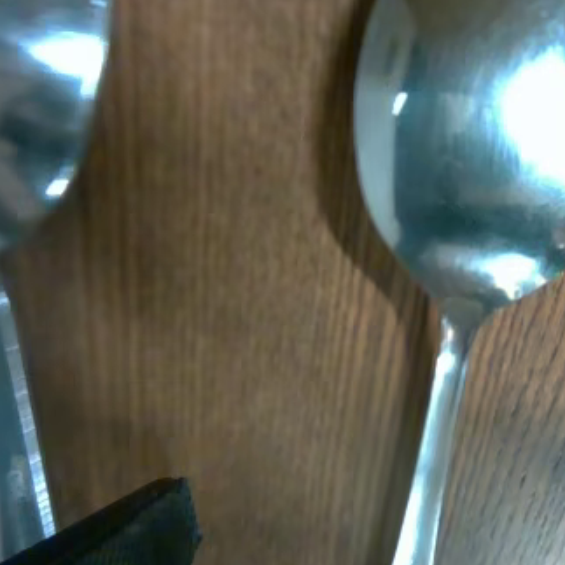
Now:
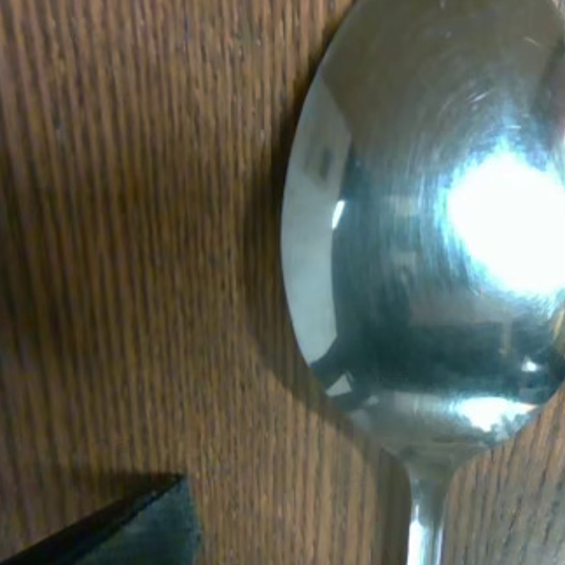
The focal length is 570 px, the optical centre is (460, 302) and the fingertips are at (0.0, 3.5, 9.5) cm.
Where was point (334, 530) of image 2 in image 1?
[363, 384]
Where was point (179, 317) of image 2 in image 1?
[250, 166]
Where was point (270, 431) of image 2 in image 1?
[317, 282]
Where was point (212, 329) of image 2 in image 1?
[278, 181]
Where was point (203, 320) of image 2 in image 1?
[271, 173]
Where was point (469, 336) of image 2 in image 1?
[502, 213]
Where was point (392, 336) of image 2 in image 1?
[439, 202]
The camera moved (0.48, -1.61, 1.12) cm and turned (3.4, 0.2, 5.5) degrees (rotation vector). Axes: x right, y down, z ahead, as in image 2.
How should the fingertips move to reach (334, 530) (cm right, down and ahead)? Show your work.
In image 1: (363, 384)
Lens distortion: small
With the camera's turn undone = (363, 384) rotated by (-3.4, -0.2, -5.5) degrees = (370, 428)
Shift in y = 428 − 530 = -102 px
Pixels from centre = 428 − 302 = 126 px
Depth = (focal length × move down − pixels from centre × move ahead) ÷ shift = (570 × (-1.61) − 126 × 1.12) ÷ (-102) = (-917.7 − 141.12) ÷ (-102) = -1058.82 ÷ (-102) = 10.4 cm
Right of the camera = (x − centre x) × depth ÷ focal length = (334 − 460) × 10.4 ÷ 570 = -2.3 cm
Down from the camera = (y − centre y) × depth ÷ focal length = (530 − 302) × 10.4 ÷ 570 = 4.2 cm
Offset = (right, down, depth) − fingertips = (-2.3, 4.2, 10.4) − (0.0, 3.5, 9.5) = (-2.3, 0.7, 0.9) cm
Between the fingers? maybe
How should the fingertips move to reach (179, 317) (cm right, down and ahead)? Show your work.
In image 1: (250, 166)
Lens distortion: small
With the camera's turn undone = (250, 166) rotated by (-3.4, -0.2, -5.5) degrees = (240, 222)
Shift in y = 222 − 317 = -95 px
Pixels from centre = 222 − 302 = -80 px
Depth = (focal length × move down − pixels from centre × move ahead) ÷ shift = (570 × (-1.61) − (-80) × 1.12) ÷ (-95) = (-917.7 − (-89.6)) ÷ (-95) = -828.1 ÷ (-95) = 8.7 cm
Right of the camera = (x − centre x) × depth ÷ focal length = (179 − 460) × 8.7 ÷ 570 = -4.3 cm
Down from the camera = (y − centre y) × depth ÷ focal length = (317 − 302) × 8.7 ÷ 570 = 0.2 cm
Offset = (right, down, depth) − fingertips = (-4.3, 0.2, 8.7) − (0.0, 3.5, 9.5) = (-4.3, -3.3, -0.8) cm
Between the fingers? no
